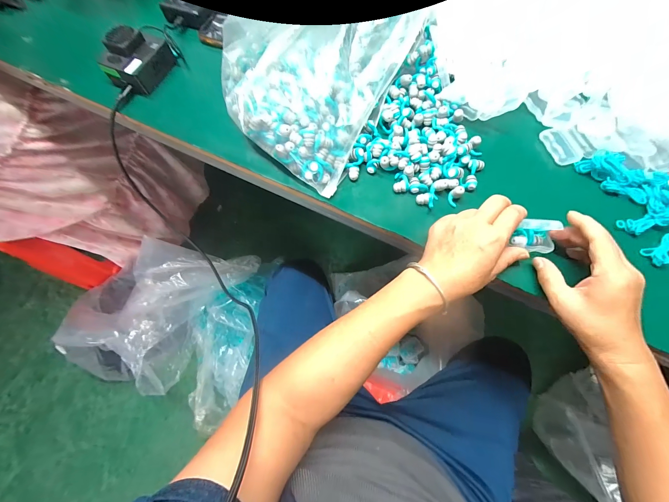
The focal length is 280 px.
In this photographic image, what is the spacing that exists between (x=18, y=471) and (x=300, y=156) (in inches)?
54.56

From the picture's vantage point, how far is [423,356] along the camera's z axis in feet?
2.151

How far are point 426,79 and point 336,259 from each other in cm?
73.1

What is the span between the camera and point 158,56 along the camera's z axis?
1.302 ft

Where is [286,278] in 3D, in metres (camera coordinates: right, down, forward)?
(-0.095, 0.055, 0.562)

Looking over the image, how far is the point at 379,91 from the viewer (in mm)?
318

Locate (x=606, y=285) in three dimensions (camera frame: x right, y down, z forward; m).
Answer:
(0.246, 0.031, 0.256)

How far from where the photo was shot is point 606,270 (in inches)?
10.12

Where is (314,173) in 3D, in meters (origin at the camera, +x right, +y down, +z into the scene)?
(-0.024, -0.094, 0.344)

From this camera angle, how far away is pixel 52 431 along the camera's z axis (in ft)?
3.170

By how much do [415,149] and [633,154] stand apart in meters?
0.279

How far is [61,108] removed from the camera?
23.11 inches

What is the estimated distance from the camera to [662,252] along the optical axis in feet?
1.054

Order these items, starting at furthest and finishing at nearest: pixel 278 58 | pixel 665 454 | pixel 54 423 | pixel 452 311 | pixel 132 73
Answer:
pixel 54 423 → pixel 452 311 → pixel 132 73 → pixel 278 58 → pixel 665 454

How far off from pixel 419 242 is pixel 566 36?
0.393m

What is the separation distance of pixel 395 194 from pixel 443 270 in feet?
0.397

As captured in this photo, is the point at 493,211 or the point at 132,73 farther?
the point at 132,73

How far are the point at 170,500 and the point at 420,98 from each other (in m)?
0.478

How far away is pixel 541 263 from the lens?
0.308 meters

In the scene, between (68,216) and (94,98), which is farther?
(68,216)

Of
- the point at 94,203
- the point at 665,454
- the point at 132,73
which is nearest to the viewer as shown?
the point at 665,454

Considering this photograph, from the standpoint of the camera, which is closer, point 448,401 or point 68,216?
point 448,401

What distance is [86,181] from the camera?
67.9cm
